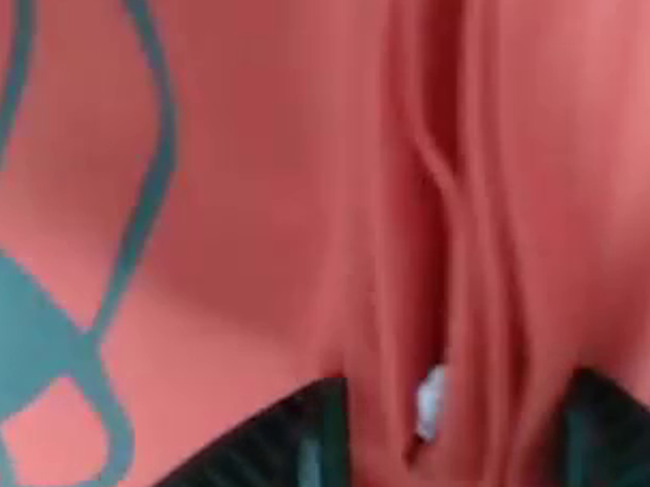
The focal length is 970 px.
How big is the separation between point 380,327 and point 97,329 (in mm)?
40

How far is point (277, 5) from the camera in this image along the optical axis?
11.8cm

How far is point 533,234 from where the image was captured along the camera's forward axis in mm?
122

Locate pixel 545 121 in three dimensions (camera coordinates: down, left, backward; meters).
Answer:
(-0.015, -0.027, -0.118)

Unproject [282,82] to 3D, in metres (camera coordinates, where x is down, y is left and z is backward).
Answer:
(-0.020, 0.005, -0.121)

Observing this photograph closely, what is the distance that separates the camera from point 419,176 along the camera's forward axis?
12.2cm

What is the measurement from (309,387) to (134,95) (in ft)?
0.142

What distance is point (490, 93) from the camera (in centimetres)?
11.6

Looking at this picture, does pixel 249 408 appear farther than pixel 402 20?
Yes

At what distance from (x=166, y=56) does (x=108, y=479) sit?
0.207 ft

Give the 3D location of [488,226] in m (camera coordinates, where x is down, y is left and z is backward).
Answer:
(-0.002, -0.021, -0.121)

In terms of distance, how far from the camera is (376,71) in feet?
0.385

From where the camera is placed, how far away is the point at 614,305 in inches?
4.96

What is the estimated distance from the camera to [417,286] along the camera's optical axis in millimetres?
126

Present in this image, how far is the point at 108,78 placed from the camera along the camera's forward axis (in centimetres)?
12.3

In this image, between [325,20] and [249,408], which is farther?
[249,408]

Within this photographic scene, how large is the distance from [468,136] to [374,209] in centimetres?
1.5

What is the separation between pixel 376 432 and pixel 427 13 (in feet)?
0.187

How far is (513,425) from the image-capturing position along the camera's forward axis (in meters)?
0.130
